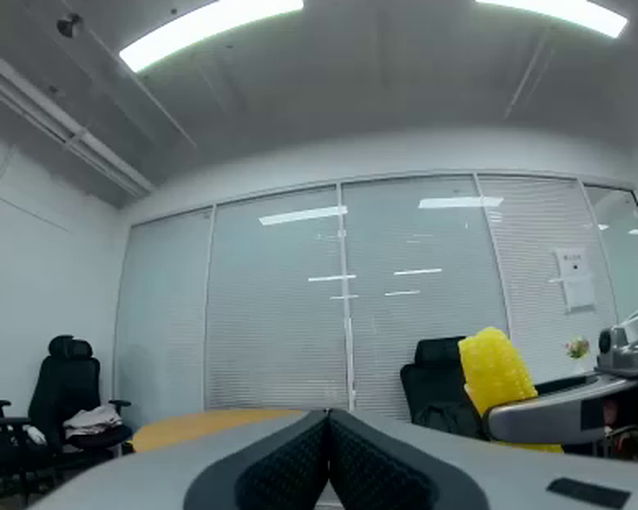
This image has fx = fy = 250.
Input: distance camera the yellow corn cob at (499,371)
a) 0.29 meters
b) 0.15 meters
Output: b
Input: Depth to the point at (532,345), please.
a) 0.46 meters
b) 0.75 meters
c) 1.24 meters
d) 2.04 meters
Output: c
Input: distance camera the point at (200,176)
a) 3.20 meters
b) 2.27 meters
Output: b
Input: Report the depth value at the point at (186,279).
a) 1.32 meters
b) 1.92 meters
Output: b
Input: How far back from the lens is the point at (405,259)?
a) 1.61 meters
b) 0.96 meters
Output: a
